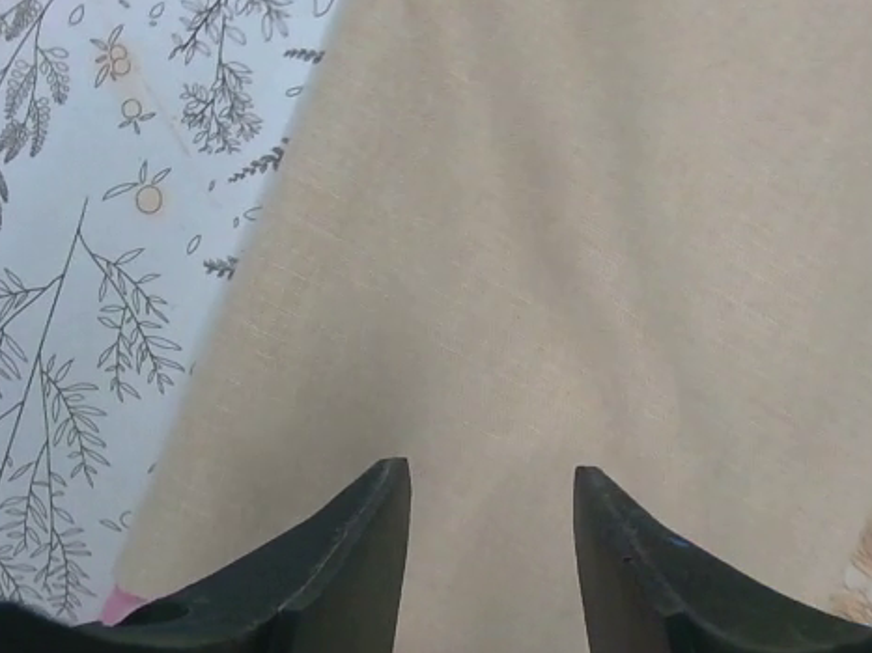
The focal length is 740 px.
Is the fabric at pixel (656, 211) on the left or right of the gripper as seen in the photo? Answer: Right.
From the tips of the fingers, how far forward along the approach axis is the fabric at pixel (656, 211), in mm? Answer: 124 millimetres.
